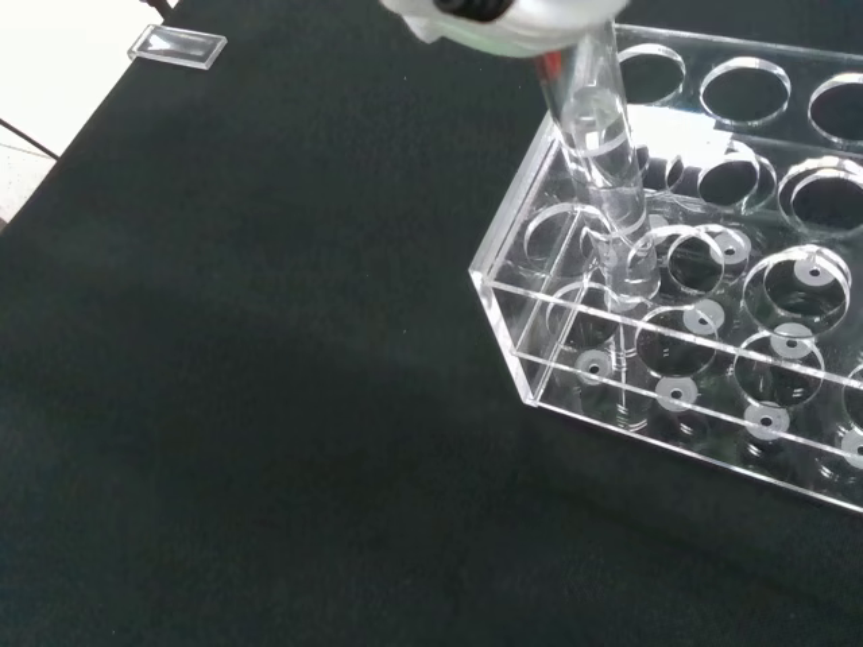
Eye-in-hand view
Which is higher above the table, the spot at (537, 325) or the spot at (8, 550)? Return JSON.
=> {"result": "spot at (537, 325)"}
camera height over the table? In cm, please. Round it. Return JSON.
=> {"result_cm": 23}
